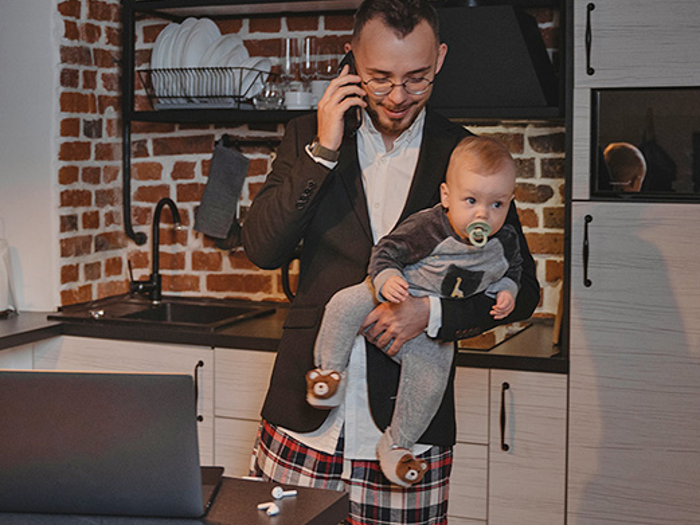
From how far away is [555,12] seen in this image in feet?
10.8

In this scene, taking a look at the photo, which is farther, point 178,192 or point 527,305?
point 178,192

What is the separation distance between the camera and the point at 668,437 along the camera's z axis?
9.03 feet

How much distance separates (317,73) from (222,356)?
39.6 inches

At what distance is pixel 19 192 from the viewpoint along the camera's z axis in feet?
11.4

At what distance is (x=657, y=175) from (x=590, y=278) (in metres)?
0.33

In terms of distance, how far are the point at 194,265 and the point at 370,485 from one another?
6.17ft

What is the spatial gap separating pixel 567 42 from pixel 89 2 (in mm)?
1712

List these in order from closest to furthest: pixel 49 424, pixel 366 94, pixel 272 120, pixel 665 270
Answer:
pixel 49 424, pixel 366 94, pixel 665 270, pixel 272 120

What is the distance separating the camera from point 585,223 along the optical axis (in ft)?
9.20

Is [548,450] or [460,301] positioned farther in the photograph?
[548,450]

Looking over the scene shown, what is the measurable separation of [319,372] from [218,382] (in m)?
1.17

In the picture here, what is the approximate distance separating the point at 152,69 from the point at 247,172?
0.50 metres

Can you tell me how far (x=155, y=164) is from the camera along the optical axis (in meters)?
3.81

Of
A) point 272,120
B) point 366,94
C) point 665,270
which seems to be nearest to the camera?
point 366,94

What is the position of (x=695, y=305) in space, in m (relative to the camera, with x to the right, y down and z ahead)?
(0.91, 0.11, 2.73)

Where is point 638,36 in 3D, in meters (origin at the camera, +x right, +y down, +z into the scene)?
(0.77, -0.60, 2.75)

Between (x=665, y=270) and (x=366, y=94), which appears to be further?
(x=665, y=270)

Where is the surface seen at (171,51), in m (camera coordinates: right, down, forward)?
(-0.62, -0.73, 3.50)

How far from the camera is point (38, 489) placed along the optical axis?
1424 millimetres

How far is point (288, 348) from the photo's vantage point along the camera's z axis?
217 cm

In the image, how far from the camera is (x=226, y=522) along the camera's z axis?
1.44 meters

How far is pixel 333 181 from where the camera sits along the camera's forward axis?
2.12 m
